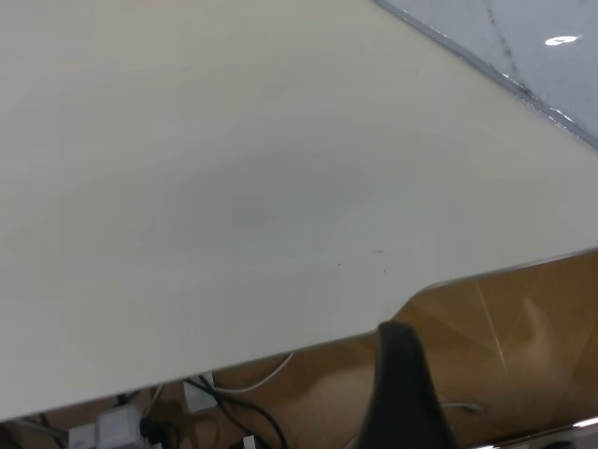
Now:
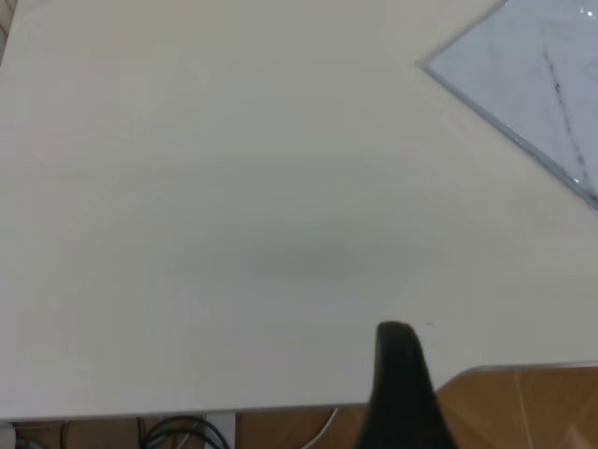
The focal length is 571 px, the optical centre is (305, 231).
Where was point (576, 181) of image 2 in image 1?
[506, 76]
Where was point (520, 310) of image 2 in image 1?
[467, 220]
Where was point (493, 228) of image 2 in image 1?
[430, 141]
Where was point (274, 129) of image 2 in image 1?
[185, 70]
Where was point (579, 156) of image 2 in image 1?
[507, 49]
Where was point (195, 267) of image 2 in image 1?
[130, 236]
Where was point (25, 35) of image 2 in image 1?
out of view
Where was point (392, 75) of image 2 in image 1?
out of view
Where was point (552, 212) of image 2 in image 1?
[486, 114]
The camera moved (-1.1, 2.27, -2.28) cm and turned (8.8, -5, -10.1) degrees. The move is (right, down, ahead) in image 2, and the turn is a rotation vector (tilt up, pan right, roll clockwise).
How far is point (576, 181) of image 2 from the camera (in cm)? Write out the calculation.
Same point in image 1: (506, 76)
Lens distortion: small
Without the rotation = (506, 76) rotated by (-8.8, 5, 10.1) degrees = (575, 205)
Disparity in y = 205 − 181 = 24 px
Pixels from centre = 205 − 231 = -26 px
Depth = (focal length × move down − pixels from centre × move ahead) / disparity = (571 × 2.27 − (-26) × (-2.28)) / 24 = (1296.17 − 59.28) / 24 = 1236.89 / 24 = 51.5 cm
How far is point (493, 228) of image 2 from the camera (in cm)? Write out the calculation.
Same point in image 1: (430, 141)
Lens distortion: small
Without the rotation = (430, 141) rotated by (-8.8, 5, 10.1) degrees = (488, 256)
Disparity in y = 256 − 228 = 28 px
Pixels from centre = 256 − 231 = 25 px
Depth = (focal length × move down − pixels from centre × move ahead) / disparity = (571 × 2.27 − 25 × (-2.28)) / 28 = (1296.17 − (-57)) / 28 = 1353.17 / 28 = 48.3 cm
